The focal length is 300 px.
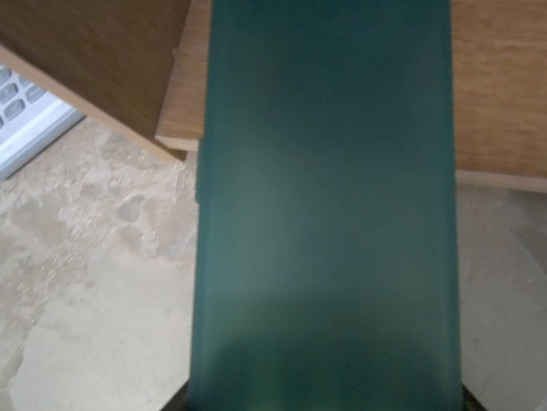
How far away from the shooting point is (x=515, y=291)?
103 mm

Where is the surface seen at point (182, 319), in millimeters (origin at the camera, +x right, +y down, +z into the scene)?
(-41, 49, 148)

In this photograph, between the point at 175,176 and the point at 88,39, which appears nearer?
the point at 88,39

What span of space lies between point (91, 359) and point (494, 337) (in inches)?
7.05

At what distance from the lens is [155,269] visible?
0.522 ft

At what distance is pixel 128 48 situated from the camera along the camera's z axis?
0.129 m

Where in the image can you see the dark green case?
[323, 187]

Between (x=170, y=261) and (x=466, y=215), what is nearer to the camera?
(x=466, y=215)

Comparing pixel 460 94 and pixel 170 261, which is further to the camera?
pixel 170 261

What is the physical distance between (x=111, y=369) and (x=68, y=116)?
12.5 cm

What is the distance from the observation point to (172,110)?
14.7 centimetres

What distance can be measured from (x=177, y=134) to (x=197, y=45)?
40 millimetres

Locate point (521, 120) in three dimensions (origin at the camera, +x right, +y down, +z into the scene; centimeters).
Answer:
(8.8, -2.8, 9.7)

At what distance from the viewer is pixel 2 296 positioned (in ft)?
0.609

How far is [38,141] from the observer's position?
190mm

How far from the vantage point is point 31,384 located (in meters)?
0.166

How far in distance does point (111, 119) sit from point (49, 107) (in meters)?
0.081

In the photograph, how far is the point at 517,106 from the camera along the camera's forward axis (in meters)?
0.098
